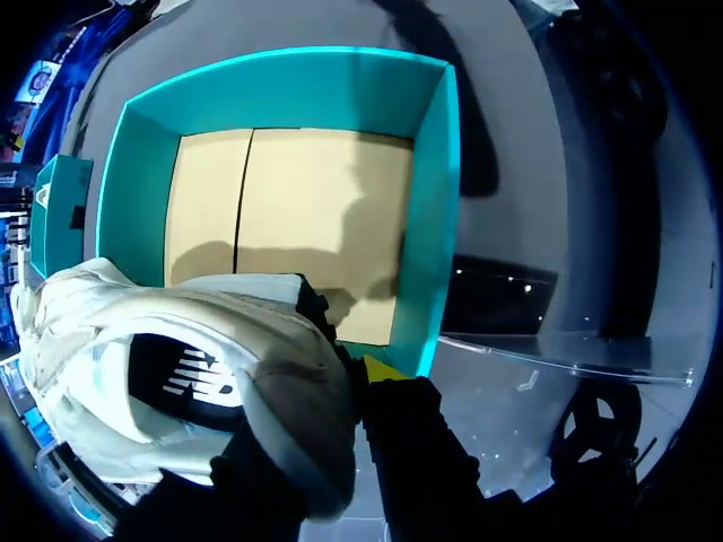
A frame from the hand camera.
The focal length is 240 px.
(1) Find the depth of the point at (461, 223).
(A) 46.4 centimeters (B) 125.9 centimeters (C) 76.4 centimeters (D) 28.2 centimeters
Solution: (D)
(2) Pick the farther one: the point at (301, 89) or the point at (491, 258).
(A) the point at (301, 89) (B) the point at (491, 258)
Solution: (B)
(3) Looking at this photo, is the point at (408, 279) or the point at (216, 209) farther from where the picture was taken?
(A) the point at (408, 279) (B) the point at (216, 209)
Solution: (B)
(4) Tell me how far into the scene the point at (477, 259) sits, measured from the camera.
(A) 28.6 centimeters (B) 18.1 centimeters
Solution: (A)
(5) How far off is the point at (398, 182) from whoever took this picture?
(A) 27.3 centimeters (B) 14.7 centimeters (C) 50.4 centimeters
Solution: (A)
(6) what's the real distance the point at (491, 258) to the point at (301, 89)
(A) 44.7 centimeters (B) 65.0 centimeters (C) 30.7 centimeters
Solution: (C)
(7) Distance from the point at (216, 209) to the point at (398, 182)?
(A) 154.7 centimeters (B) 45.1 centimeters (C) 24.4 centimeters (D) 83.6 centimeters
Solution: (C)
